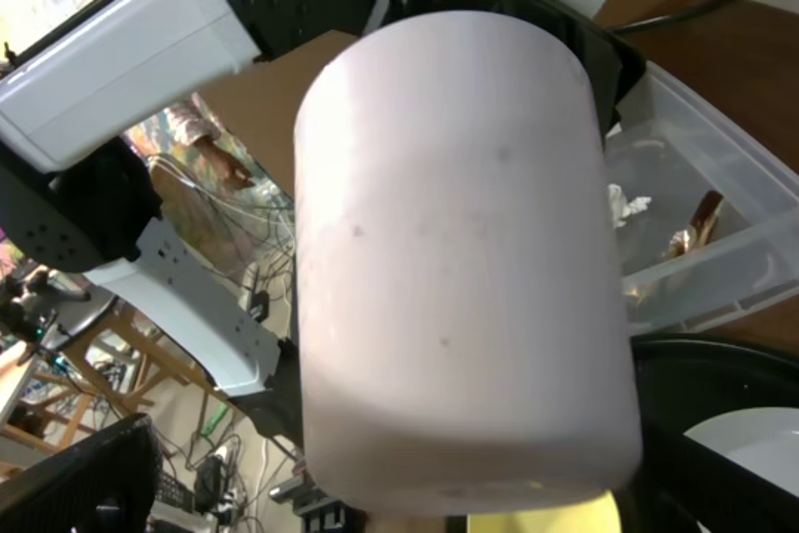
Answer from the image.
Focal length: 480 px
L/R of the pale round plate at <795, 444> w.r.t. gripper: right
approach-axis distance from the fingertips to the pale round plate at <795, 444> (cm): 19.5
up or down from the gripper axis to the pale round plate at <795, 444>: down
